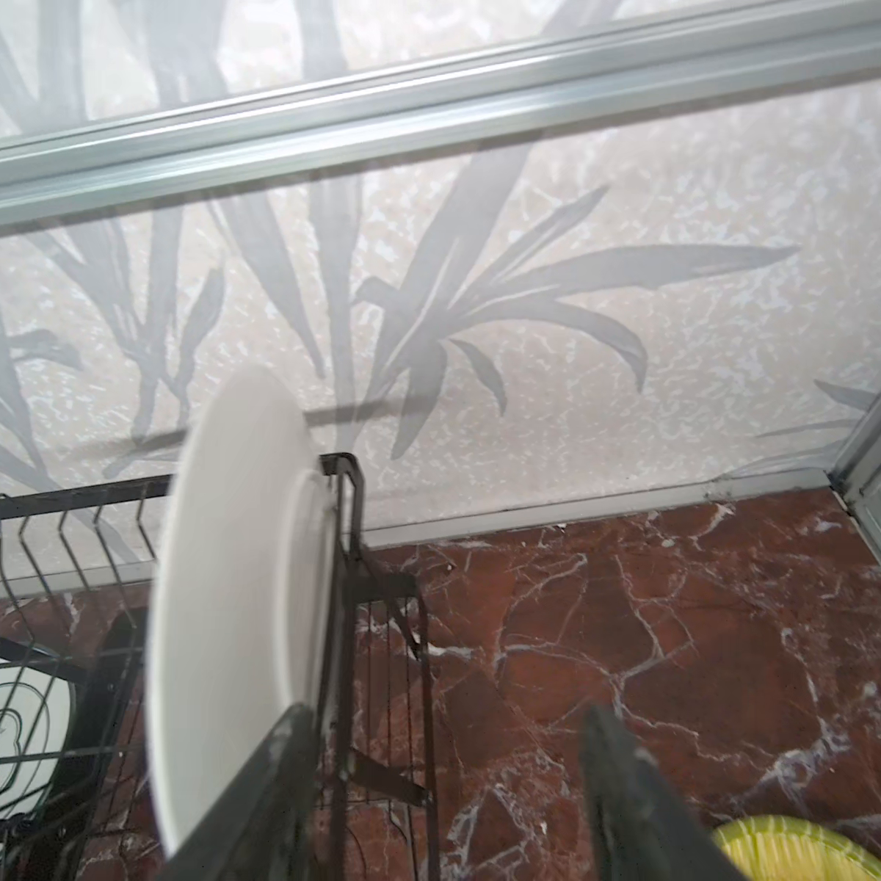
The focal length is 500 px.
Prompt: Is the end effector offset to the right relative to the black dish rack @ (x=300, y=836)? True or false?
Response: True.

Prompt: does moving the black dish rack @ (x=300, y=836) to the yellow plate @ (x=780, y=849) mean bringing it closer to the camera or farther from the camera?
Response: Farther.

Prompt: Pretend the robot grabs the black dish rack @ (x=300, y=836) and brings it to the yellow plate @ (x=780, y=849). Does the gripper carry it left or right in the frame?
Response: Right.

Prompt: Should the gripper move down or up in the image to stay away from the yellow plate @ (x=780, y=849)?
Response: Up.

